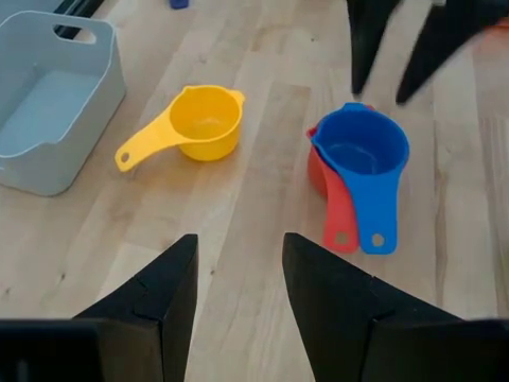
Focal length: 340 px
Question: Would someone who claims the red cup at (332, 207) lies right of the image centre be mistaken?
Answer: no

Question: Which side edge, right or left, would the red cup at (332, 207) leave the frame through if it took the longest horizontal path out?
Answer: left

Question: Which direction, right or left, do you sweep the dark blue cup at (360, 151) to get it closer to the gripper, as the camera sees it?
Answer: left

